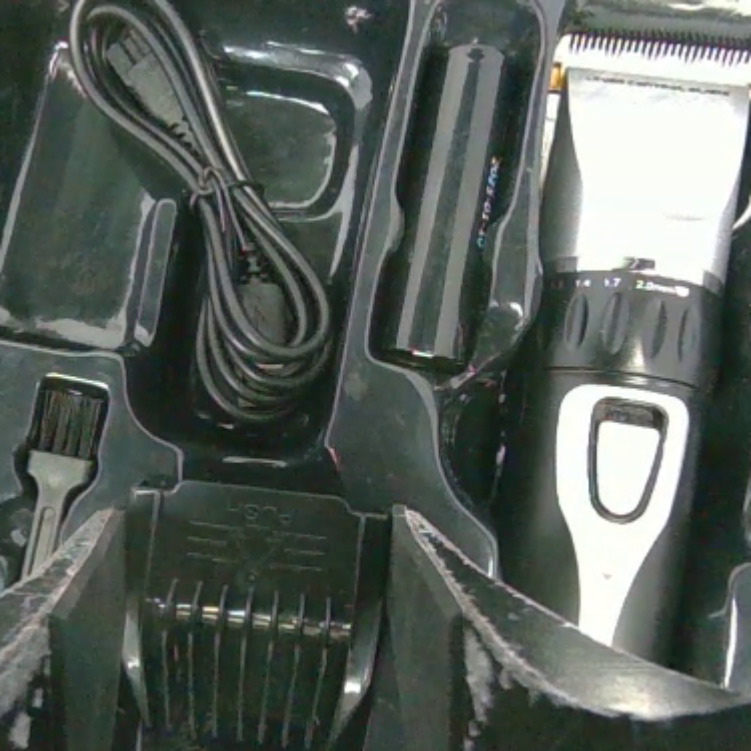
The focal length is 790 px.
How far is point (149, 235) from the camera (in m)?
0.178
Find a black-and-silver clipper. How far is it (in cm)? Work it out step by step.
Location: (651, 119)
Opposite edges: (535, 329), (715, 356)
Apparent size = sqrt((715 - 535)^2 + (356 - 329)^2) = 182 px
Actual size: about 3.4 cm
Depth = focal length * actual size / apparent size = 790 * 3.4 / 182 = 14.8 cm
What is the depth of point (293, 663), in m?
0.139
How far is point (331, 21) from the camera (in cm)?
17.8
